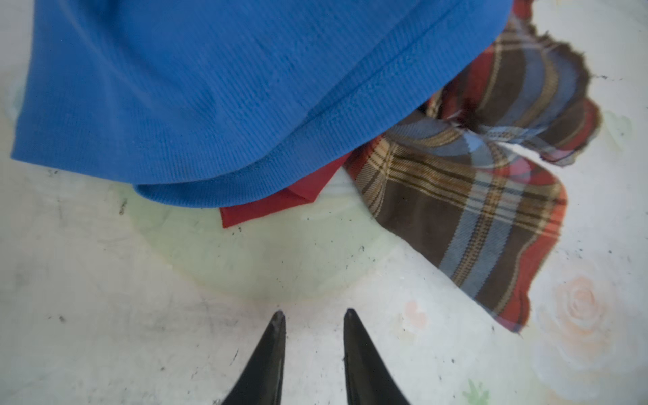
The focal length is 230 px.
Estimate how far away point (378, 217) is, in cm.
13.5
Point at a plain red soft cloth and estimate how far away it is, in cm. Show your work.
Location: (302, 193)
Endpoints: (222, 224), (331, 177)
Size in pixels = sqrt((331 - 222)^2 + (224 - 177)^2) = 119 px
Real size ≈ 6.3 cm
Depth = focal length * real size / size in pixels = 230 * 6.3 / 119 = 12.2 cm
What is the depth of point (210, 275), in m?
0.119
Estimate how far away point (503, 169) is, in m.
0.096
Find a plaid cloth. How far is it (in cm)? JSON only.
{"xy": [473, 204], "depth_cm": 11.3}
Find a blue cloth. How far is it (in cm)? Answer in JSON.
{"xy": [199, 100], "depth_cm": 7.4}
